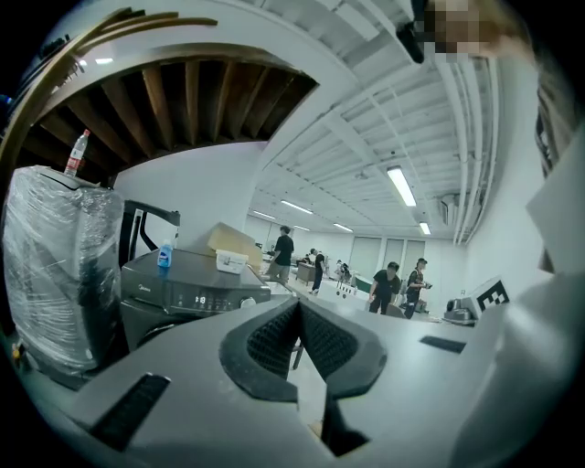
The picture puts point [390, 156] at a depth of 163 centimetres.
The picture puts point [329, 142] at a depth of 180 centimetres.
The picture puts point [392, 190] at a depth of 212 centimetres.
The picture puts point [262, 122] at a depth of 139 centimetres.
The picture puts point [251, 256] at a depth of 131 centimetres.
